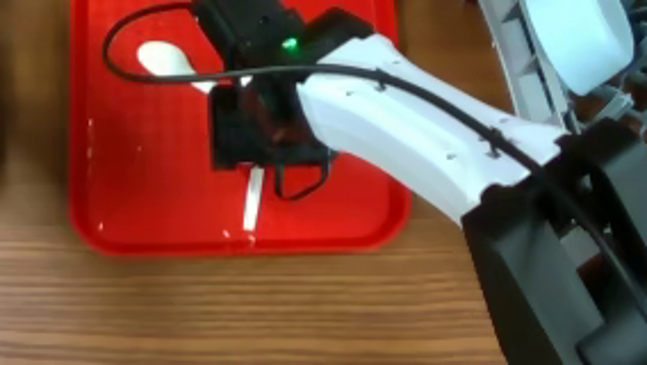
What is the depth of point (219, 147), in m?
0.83
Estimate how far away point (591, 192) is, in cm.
51.9
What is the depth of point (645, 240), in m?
0.48
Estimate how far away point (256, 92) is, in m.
0.66
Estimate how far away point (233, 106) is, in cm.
83.5
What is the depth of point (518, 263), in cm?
47.0
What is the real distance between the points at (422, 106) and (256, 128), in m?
0.24
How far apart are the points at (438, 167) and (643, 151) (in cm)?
9.9
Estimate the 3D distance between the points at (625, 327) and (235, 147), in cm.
39.1
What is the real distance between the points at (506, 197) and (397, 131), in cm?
9.4
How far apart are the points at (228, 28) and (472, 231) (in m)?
0.31
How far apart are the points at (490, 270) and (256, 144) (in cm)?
34.9
